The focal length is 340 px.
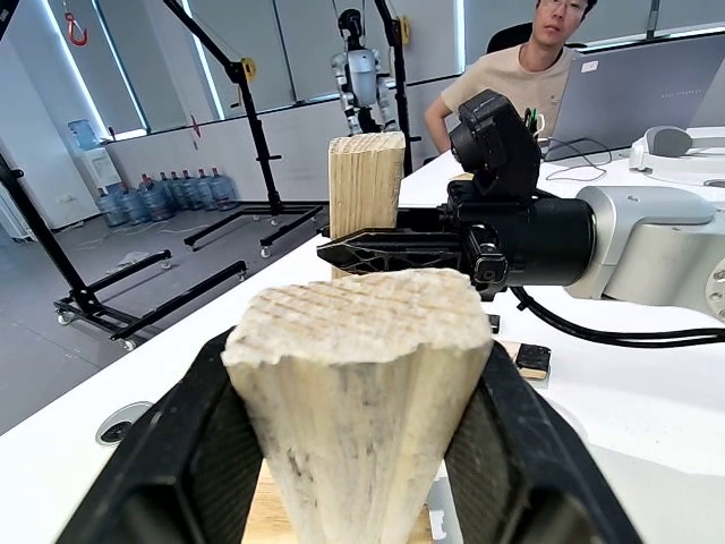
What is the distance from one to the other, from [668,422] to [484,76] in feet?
3.808

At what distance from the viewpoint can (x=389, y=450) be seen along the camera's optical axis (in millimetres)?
72

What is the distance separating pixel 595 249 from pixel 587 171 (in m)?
0.740

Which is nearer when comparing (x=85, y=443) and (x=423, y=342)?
(x=423, y=342)

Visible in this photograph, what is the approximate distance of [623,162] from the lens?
0.780m

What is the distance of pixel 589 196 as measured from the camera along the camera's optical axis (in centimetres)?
18.3

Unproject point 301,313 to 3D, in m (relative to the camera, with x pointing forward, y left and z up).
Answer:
(0.069, 0.012, -0.004)

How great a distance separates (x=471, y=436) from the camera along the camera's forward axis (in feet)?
0.214

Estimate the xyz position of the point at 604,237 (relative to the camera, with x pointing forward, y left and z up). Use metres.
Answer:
(0.174, -0.122, 0.030)

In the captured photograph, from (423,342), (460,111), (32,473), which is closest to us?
(423,342)

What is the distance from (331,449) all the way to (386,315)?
0.100 ft

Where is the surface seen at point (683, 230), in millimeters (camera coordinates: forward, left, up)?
(163, -152, 31)

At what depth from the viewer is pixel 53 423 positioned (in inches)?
14.83

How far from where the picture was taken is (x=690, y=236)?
16.2 centimetres

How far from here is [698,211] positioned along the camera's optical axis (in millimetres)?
166

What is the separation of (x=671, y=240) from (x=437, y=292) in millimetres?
165

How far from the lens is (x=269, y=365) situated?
0.061 meters

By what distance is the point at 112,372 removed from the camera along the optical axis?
0.436 metres

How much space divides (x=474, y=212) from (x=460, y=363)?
13.1cm

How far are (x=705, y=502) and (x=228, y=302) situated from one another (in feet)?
1.815

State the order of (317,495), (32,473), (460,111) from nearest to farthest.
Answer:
(317,495) → (460,111) → (32,473)

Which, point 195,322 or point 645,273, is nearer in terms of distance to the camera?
point 645,273

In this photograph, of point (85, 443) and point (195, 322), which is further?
point (195, 322)
